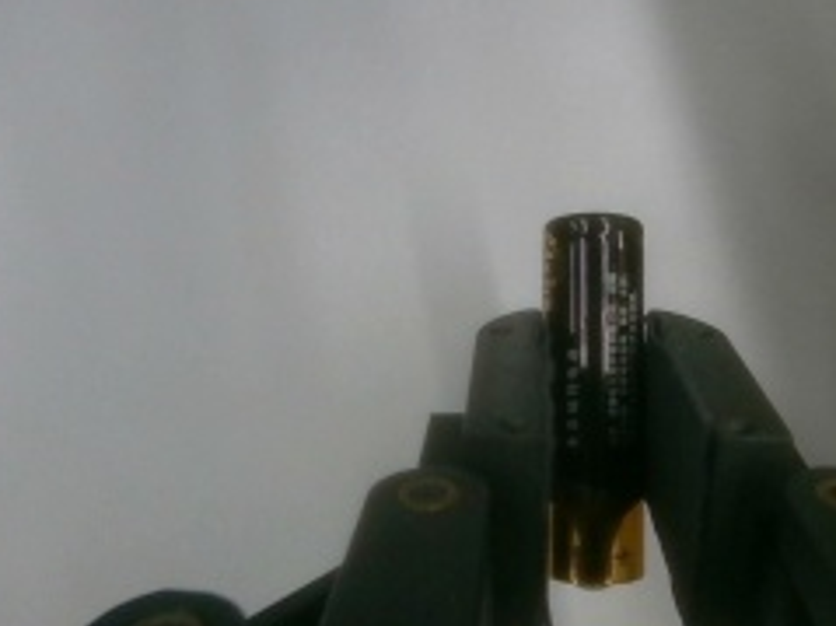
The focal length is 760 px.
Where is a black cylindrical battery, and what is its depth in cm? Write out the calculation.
Location: (592, 243)
Edge pixels: (592, 215), (592, 585)
Size in pixels = 585 − 215 = 370 px
Physical size ≈ 4.5 cm
Distance = focal length × physical size / size in pixels = 760 × 4.5 / 370 = 9.2 cm
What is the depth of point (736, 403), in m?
0.078
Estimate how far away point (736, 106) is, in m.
0.169
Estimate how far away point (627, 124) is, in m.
0.166
